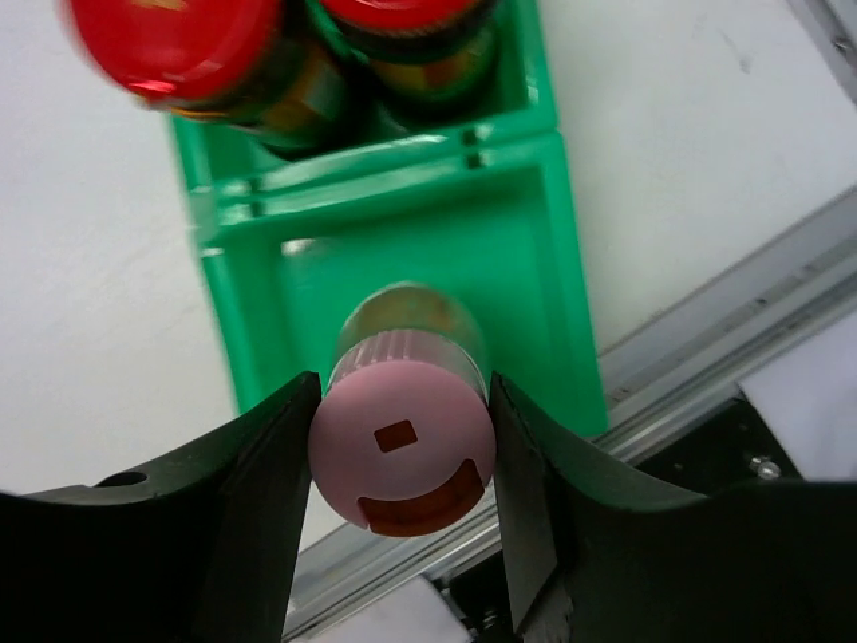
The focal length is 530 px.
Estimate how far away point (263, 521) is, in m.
0.099
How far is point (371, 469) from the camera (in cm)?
12.7
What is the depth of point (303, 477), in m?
0.129
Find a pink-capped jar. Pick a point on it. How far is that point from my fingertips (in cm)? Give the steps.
Where the fingertips would meet: pixel (406, 388), depth ≈ 14.9 cm
Pink-capped jar: pixel (403, 442), depth ≈ 12.6 cm
Ahead = object depth - fingertip depth = 12.6 - 14.9 = -2.3 cm
Right of the fingertips ≈ 0.0 cm
Down from the fingertips ≈ 1.0 cm
Straight-line distance = √(ahead² + right² + down²) = √((-2.3)² + 0.0² + 1.0²) = 2.5 cm
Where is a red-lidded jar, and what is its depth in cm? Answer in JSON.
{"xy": [245, 63], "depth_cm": 15.1}
